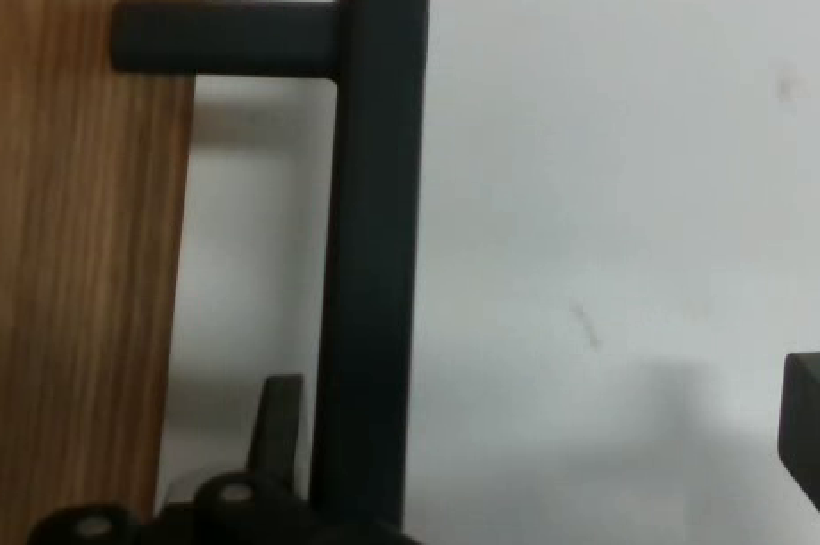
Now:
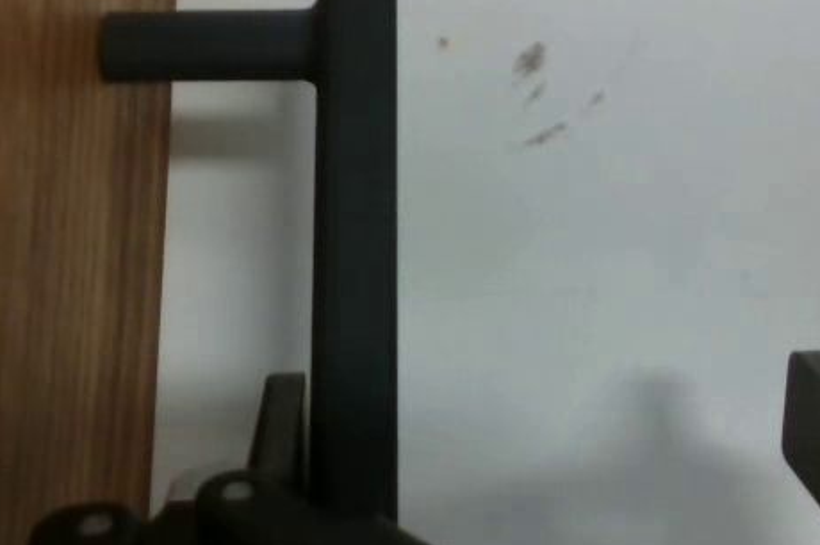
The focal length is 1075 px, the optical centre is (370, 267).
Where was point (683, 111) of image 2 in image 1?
out of view
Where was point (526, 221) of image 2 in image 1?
out of view
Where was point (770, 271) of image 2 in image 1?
out of view
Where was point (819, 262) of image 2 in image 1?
out of view
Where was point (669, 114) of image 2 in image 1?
out of view
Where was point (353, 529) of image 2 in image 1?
on the gripper
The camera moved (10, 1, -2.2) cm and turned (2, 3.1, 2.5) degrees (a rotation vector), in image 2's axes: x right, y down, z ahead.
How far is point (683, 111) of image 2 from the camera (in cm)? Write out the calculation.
In image 1: out of view, so can't triangulate
Depth ~ 25.4 cm
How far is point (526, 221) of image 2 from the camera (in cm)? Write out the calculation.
In image 1: out of view, so can't triangulate
Depth ~ 25.1 cm
